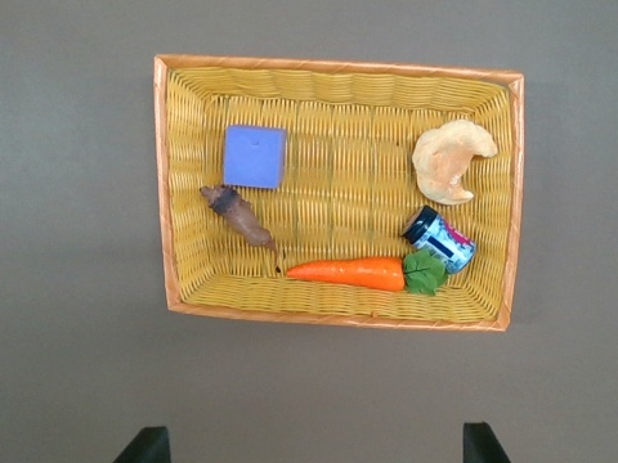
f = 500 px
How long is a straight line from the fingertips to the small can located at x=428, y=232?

422 mm

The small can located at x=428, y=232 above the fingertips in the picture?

yes

